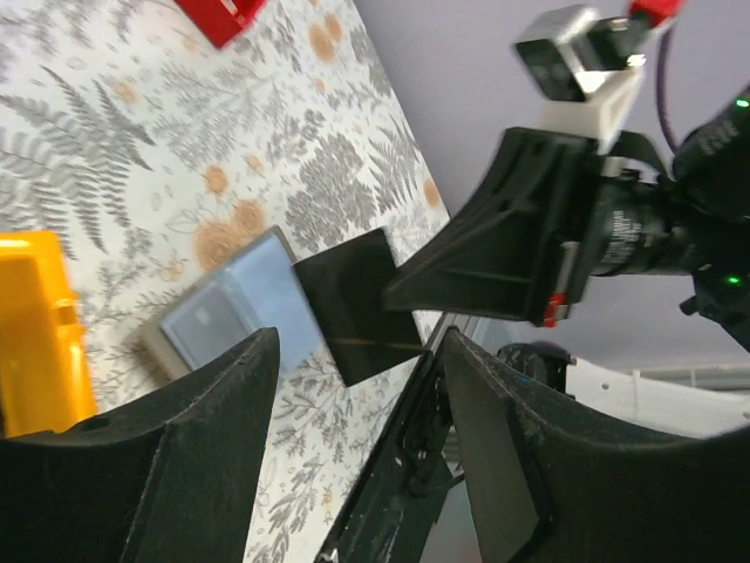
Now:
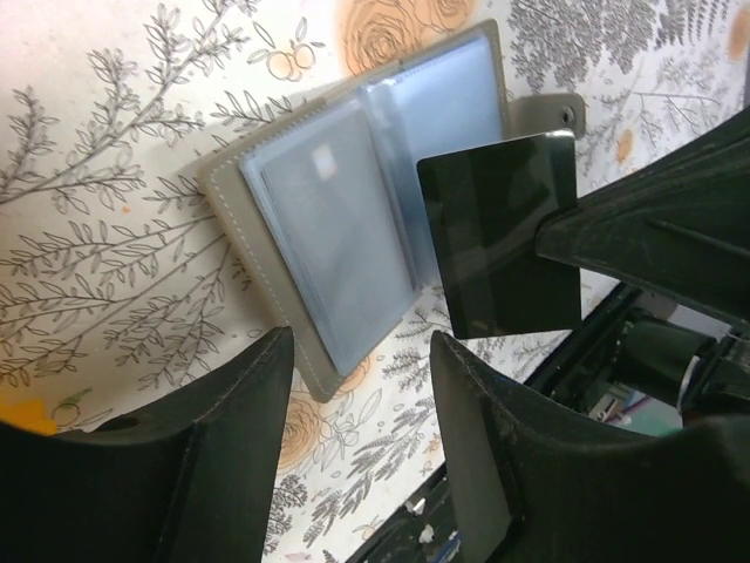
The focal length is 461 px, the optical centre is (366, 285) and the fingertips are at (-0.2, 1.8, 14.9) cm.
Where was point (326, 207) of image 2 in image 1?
[210, 340]
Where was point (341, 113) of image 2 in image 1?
[206, 289]
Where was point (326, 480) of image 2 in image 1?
[254, 536]
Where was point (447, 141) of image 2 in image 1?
[269, 292]
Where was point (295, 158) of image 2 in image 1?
[188, 317]
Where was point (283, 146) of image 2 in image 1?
[180, 312]
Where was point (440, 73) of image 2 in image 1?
[254, 257]
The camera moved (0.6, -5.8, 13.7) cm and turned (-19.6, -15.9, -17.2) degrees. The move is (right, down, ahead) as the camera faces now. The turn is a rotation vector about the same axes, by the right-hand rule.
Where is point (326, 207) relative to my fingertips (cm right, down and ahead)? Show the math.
Match in image 1: (210, 340)
Lens distortion: small
Corrected for the turn = (210, 340) rotated by (19.6, 15.9, 17.2) degrees = (355, 154)
Shift in y = 154 - 207 = -53 px
Pixels from centre = 154 - 285 = -131 px
Depth = (focal length * move down - pixels from centre * move ahead) / shift = (461 * (-5.8) - (-131) * 13.7) / (-53) = (-2673.8 - (-1794.7)) / (-53) = -879.1 / (-53) = 16.6 cm
Right of the camera = (x - centre x) * depth / focal length = (326 - 366) * 16.6 / 461 = -1.4 cm
Down from the camera = (y - centre y) * depth / focal length = (207 - 285) * 16.6 / 461 = -2.8 cm
From the fingertips = (right, down, depth) - fingertips = (-1.4, -2.8, 16.6) - (-0.2, 1.8, 14.9) = (-1.2, -4.6, 1.7) cm
Would the fingertips close on that exact spot? no
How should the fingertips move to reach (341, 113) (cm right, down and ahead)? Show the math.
Match in image 1: (206, 289)
Lens distortion: small, but the shift is too small to rely on once the turn is undone
Depth by eye ~ 16.7 cm
Right of the camera = (x - centre x) * depth / focal length = (341 - 366) * 16.7 / 461 = -0.9 cm
Down from the camera = (y - centre y) * depth / focal length = (113 - 285) * 16.7 / 461 = -6.2 cm
From the fingertips = (right, down, depth) - fingertips = (-0.9, -6.2, 16.7) - (-0.2, 1.8, 14.9) = (-0.7, -8.0, 1.8) cm
Would the fingertips close on that exact spot? no
